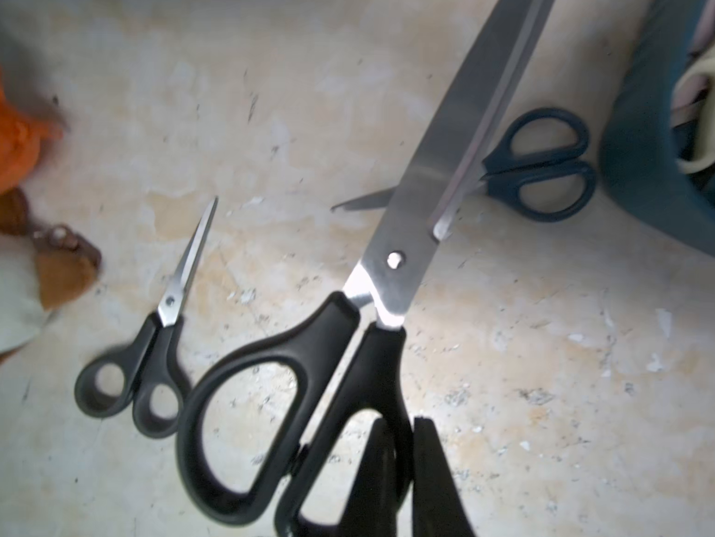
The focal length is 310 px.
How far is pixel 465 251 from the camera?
0.194 m

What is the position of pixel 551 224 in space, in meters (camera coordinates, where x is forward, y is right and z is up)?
(0.190, 0.128, 0.027)

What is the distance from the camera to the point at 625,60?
0.593 ft

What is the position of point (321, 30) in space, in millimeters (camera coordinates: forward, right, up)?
(193, -21, 137)

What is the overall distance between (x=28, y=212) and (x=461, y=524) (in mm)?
271

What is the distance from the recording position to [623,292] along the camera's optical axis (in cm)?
19.0

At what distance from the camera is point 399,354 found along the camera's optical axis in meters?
0.083

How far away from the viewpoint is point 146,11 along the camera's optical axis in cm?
19.9

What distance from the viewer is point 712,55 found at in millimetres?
151

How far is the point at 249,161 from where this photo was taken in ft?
0.656

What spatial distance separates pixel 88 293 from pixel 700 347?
39.9 cm

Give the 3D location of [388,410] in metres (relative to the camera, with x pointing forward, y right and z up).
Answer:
(0.084, 0.009, -0.035)

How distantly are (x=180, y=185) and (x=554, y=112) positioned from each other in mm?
237

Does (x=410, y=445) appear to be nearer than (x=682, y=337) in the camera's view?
Yes

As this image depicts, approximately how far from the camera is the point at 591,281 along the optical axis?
19.1cm

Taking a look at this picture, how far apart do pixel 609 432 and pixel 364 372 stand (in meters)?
0.218

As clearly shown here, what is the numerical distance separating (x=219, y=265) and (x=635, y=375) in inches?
11.09

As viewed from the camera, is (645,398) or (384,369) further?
(645,398)

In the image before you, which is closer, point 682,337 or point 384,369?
point 384,369

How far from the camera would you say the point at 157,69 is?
200mm

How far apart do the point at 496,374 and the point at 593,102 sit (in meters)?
0.177
